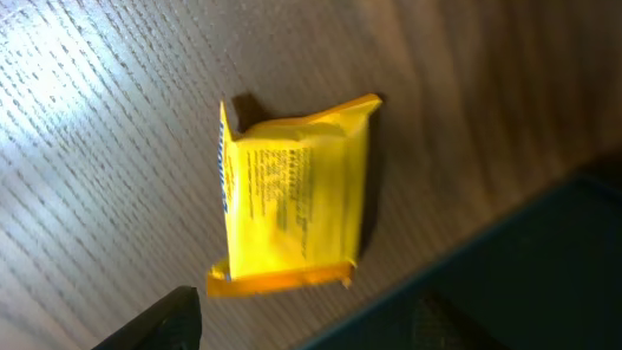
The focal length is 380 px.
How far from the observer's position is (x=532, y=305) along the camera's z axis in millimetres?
140

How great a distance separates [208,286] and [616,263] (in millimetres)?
149

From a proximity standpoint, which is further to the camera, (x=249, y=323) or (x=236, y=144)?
(x=249, y=323)

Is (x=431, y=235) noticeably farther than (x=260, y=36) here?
Yes

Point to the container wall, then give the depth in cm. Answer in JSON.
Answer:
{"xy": [538, 278], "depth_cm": 14.7}

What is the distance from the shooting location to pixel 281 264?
14.4cm

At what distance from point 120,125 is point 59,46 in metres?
0.033

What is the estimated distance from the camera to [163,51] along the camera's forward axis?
0.447ft

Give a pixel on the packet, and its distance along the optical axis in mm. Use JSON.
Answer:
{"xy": [292, 196], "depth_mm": 134}

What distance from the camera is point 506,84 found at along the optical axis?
154mm

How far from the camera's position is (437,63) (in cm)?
14.8

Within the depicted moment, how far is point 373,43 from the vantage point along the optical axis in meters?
0.143

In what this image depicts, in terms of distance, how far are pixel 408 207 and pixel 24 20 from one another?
0.531ft

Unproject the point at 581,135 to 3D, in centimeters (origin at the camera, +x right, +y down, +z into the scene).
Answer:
(11.6, -1.7, 16.5)

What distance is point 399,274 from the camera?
7.14 inches

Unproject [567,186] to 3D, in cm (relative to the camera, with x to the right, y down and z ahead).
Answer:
(11.4, 0.5, 17.1)

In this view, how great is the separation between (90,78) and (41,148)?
34 mm

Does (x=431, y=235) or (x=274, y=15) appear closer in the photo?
(x=274, y=15)

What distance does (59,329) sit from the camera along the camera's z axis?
17.4cm
